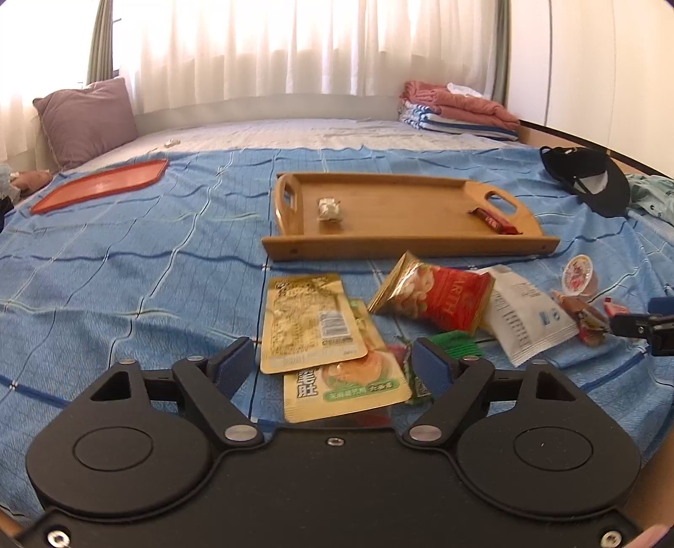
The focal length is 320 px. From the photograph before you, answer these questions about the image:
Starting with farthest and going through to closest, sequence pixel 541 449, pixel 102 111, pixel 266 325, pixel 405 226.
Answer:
1. pixel 102 111
2. pixel 405 226
3. pixel 266 325
4. pixel 541 449

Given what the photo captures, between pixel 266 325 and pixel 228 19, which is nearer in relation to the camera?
pixel 266 325

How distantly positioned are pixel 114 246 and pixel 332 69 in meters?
1.511

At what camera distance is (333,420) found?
5.76 inches

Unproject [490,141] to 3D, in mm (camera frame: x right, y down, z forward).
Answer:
(687, -552, 1204)

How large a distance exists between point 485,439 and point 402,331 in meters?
0.176

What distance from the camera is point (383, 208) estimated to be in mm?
429

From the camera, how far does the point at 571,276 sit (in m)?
0.281

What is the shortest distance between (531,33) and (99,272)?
73.94 inches

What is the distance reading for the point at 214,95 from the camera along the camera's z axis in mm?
1408

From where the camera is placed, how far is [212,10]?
113.5cm

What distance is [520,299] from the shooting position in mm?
224

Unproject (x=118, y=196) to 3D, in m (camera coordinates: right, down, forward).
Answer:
(-0.423, -0.134, 0.496)

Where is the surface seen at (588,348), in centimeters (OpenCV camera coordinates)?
(21.1, 7.0, 19.3)

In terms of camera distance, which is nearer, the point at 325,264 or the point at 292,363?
the point at 292,363

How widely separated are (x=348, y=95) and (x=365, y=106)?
113 millimetres

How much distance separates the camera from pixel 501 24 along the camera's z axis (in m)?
1.267

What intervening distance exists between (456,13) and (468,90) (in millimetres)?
534

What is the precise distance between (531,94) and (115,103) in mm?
2089

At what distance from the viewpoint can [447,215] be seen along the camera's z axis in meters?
0.423

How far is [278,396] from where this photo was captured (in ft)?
0.562

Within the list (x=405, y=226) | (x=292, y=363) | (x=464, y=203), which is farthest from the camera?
(x=464, y=203)
